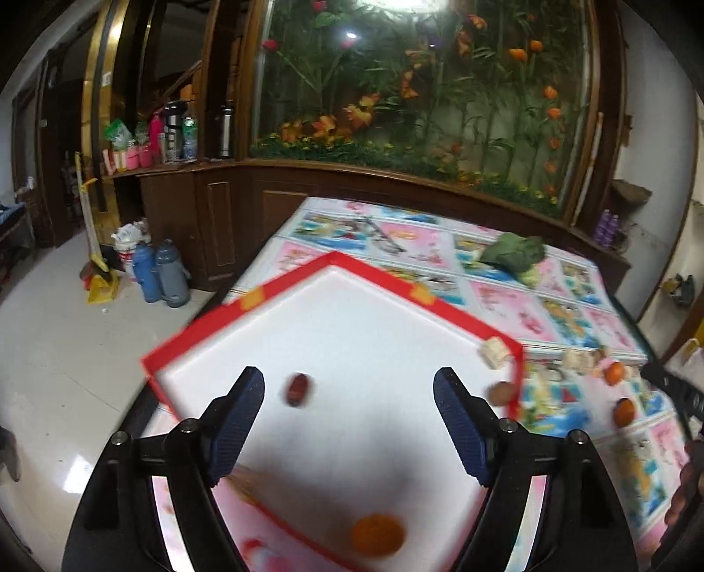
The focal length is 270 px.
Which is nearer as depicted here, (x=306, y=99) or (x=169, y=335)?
(x=306, y=99)

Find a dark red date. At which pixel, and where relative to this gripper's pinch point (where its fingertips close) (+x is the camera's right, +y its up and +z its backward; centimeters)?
(298, 390), offset (-3.4, -2.8, -4.7)

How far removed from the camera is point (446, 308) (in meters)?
0.275

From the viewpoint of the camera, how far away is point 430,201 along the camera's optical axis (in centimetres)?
113.3

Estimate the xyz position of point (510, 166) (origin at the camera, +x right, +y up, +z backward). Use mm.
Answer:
(796, 649, -1050)

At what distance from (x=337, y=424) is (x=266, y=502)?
7.5 centimetres

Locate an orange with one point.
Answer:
(379, 535)

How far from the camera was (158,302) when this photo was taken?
1262 millimetres

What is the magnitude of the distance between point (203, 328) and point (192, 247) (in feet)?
4.147

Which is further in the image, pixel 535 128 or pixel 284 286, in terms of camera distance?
pixel 535 128

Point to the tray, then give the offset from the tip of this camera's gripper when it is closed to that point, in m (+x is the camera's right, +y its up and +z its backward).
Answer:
(282, 288), offset (-0.067, 0.044, -0.140)

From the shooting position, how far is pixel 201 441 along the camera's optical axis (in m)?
0.063

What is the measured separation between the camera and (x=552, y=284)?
42.7 cm

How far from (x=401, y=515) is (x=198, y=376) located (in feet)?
0.579

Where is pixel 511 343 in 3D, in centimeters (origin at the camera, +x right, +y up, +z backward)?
(16.8, -4.7, -24.3)

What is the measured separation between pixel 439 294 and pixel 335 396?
21.0 cm

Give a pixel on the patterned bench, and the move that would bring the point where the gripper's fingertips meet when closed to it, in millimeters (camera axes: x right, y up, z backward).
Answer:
(506, 299), offset (233, 32, -223)

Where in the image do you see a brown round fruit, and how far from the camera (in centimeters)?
(500, 393), 19.6 centimeters

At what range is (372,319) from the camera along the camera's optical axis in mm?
272

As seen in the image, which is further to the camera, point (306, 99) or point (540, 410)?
point (306, 99)

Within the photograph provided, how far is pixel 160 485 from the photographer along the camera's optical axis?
112mm

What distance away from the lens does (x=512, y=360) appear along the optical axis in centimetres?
24.5
